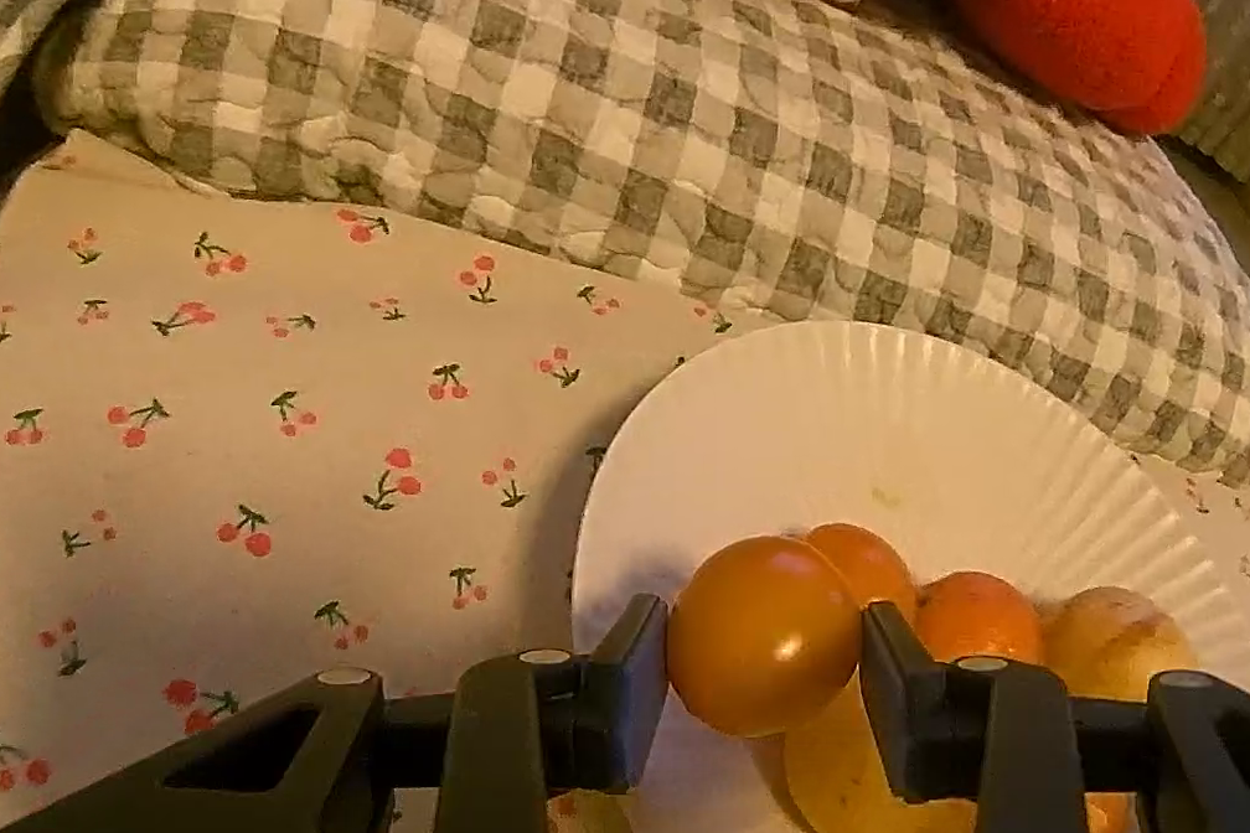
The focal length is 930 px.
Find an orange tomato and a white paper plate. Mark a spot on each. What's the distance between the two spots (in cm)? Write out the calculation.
Orange tomato: at (765, 624), depth ≈ 13.9 cm
White paper plate: at (903, 434), depth ≈ 27.1 cm
Offset in the image plane ≈ 4.8 cm
Depth offset = 27.1 − 13.9 = 13.2 cm
Distance = √(offset in the image plane² + depth offset²) = √(4.8² + 13.2²) = 14.0 cm
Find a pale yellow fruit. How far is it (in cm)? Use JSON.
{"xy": [835, 770], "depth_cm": 17.2}
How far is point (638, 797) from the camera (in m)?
0.153
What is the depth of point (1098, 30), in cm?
38.0
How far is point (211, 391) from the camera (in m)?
0.208
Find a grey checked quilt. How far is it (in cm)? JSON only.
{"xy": [407, 31], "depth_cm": 24.9}
